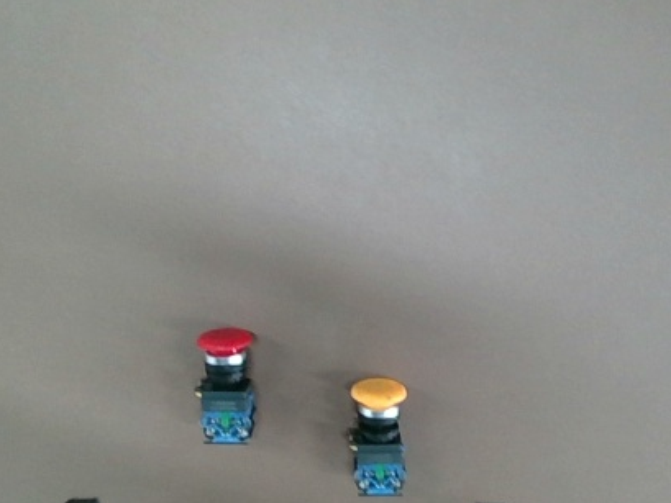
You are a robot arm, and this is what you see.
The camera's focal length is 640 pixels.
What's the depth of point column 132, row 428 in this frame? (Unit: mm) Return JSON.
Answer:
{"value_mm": 471}
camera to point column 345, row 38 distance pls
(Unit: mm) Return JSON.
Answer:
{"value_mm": 437}
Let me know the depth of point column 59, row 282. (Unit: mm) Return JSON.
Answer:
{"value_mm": 460}
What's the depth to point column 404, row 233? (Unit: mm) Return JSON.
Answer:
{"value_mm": 451}
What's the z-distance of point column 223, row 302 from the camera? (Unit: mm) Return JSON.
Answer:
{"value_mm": 459}
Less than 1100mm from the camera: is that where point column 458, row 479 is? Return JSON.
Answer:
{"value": true}
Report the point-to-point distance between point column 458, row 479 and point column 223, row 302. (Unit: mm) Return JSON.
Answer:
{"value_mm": 221}
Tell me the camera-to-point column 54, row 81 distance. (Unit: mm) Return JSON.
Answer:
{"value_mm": 444}
